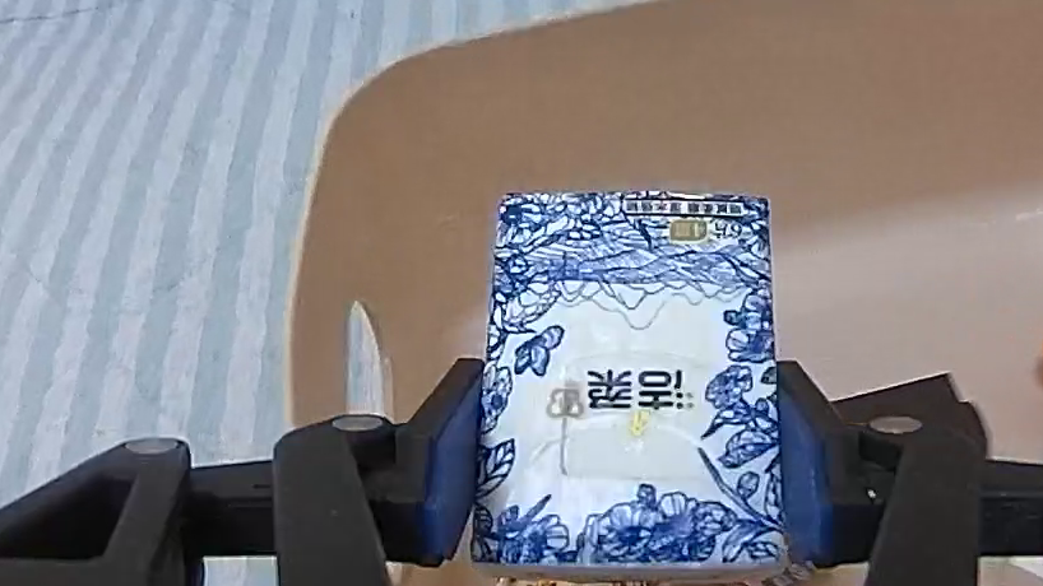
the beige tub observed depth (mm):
336
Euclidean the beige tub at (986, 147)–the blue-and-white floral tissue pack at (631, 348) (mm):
246
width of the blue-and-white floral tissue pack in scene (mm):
40
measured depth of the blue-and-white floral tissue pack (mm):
130
